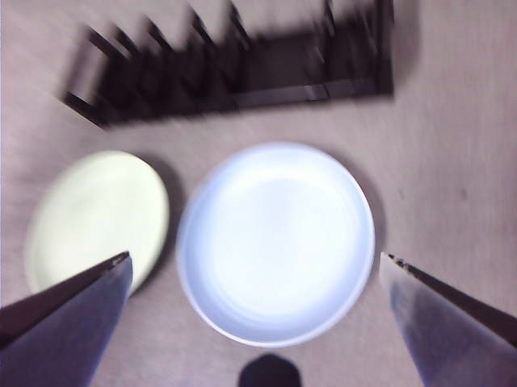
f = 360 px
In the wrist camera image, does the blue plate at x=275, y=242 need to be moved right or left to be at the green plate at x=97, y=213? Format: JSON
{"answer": "left"}
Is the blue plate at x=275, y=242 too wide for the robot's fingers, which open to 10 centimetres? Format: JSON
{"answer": true}
